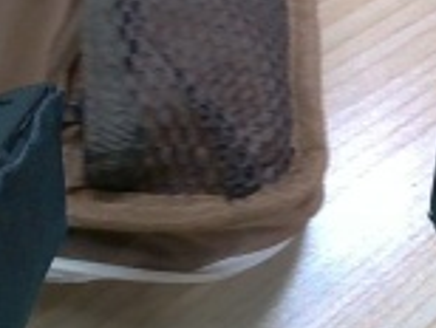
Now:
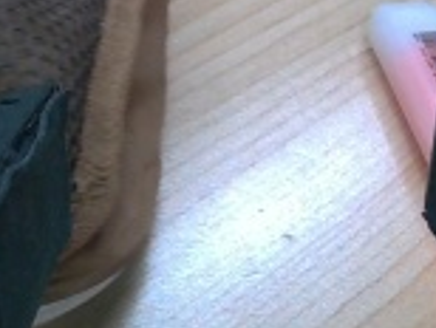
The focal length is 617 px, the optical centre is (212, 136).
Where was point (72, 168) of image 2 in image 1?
[295, 134]
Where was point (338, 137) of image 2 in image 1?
out of view
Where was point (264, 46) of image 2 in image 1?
[395, 47]
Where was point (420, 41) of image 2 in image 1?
out of view
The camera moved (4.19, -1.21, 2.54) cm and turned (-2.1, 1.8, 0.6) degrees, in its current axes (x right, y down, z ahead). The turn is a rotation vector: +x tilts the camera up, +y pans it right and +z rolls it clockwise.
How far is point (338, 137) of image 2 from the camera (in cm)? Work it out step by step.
Same point in image 1: out of view, so can't triangulate
Estimated depth ≈ 17.7 cm
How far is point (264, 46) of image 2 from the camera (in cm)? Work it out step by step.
Same point in image 1: (395, 47)
Lens distortion: small
Corrected for the turn = (395, 47) rotated by (2.1, -1.8, -0.6) degrees = (374, 23)
Disparity in x = 374 − 264 = 110 px
Pixels from centre = 374 − 212 = 162 px
Depth = (focal length × move right − pixels from centre × move ahead) ÷ disparity = (617 × 4.19 − 162 × 2.54) ÷ 110 = (2585.23 − 411.48) ÷ 110 = 2173.75 ÷ 110 = 19.8 cm
